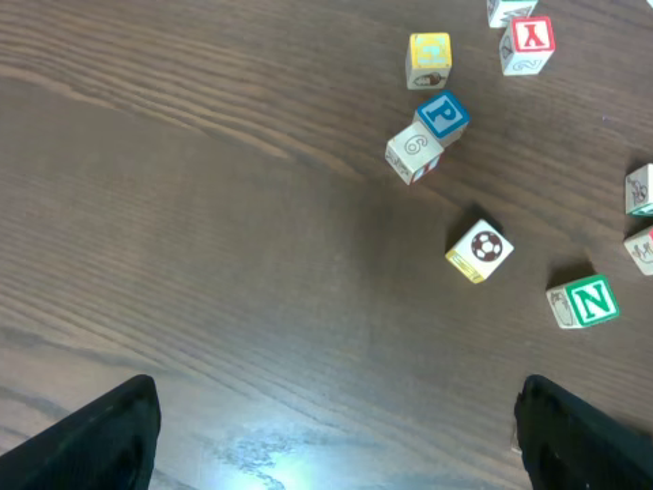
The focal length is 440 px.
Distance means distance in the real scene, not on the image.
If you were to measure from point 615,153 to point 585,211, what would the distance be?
5.6 centimetres

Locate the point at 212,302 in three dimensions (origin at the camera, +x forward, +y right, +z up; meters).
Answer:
(0.334, -0.085, -0.044)

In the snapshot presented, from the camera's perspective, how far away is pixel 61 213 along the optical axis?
1.170ft

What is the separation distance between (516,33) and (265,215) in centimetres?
23.8

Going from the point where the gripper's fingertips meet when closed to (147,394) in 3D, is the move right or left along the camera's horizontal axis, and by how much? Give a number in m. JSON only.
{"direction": "left", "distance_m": 0.038}

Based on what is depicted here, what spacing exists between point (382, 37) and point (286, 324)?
0.252 metres

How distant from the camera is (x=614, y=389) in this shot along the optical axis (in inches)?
12.04

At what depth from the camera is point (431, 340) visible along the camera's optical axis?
12.61 inches

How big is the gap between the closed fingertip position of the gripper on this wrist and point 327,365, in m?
0.232

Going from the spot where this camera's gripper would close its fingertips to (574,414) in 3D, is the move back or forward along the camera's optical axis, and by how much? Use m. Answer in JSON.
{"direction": "back", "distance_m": 0.021}

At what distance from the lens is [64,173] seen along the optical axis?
36.4cm

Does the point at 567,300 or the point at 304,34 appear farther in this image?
the point at 304,34

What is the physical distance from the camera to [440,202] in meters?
0.341

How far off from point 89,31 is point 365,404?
393 mm

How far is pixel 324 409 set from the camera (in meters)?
0.314

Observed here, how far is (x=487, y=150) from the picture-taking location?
0.348 meters

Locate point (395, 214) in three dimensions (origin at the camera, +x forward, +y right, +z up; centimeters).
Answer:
(34.1, 5.3, 2.4)

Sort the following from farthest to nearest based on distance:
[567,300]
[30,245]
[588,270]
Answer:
1. [30,245]
2. [588,270]
3. [567,300]

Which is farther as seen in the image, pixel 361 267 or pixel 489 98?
pixel 489 98

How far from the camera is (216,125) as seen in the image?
1.198 ft

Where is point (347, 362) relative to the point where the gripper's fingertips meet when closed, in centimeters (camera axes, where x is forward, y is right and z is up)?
(22.5, 1.5, -5.1)

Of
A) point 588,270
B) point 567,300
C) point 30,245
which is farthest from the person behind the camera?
point 30,245

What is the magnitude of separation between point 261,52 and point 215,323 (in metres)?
0.229

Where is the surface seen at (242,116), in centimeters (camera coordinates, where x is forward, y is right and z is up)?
(36.6, -6.9, 10.6)

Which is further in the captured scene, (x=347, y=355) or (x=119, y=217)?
(x=119, y=217)

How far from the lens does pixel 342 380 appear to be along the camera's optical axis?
31.8 cm
